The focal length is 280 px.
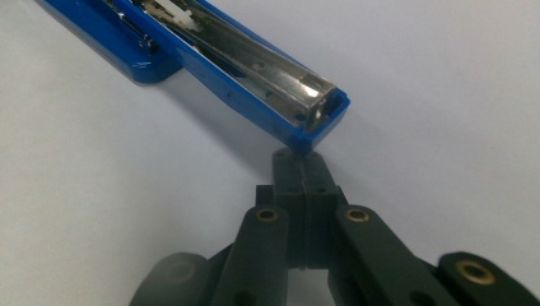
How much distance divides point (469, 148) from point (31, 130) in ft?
0.65

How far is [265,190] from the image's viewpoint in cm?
8.3

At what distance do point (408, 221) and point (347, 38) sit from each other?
0.350ft

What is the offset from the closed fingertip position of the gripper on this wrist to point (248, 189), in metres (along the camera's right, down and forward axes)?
(-0.017, 0.008, 0.001)

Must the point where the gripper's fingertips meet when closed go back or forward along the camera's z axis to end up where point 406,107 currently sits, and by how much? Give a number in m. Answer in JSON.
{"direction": "forward", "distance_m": 0.027}

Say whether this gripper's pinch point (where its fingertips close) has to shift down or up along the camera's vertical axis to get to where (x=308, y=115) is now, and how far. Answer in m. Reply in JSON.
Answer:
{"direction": "up", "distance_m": 0.018}

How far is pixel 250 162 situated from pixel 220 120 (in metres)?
0.03

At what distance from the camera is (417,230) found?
0.360ft

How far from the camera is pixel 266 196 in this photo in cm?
8.1

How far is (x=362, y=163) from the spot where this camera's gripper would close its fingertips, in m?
0.03

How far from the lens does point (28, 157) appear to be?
113 mm

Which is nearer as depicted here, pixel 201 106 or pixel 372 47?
pixel 201 106

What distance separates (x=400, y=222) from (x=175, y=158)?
0.316 feet

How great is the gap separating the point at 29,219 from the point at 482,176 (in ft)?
0.61

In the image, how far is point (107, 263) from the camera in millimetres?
96

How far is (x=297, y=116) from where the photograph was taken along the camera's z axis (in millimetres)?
88

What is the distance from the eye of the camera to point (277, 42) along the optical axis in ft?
0.51

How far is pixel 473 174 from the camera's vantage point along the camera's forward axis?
124mm

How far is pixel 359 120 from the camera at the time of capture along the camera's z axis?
0.13 meters

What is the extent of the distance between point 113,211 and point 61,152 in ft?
0.12

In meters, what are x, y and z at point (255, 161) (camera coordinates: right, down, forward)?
(-0.006, 0.004, 0.119)

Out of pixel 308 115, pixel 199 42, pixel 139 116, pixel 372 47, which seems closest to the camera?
pixel 308 115

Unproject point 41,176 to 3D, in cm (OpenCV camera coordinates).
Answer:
(-9.1, 1.0, 11.0)

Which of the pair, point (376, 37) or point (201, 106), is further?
point (376, 37)

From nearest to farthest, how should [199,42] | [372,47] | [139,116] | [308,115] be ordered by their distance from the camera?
[308,115], [199,42], [139,116], [372,47]

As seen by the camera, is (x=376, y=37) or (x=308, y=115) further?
(x=376, y=37)

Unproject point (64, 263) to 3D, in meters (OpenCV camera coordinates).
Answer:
(-0.071, 0.038, 0.095)
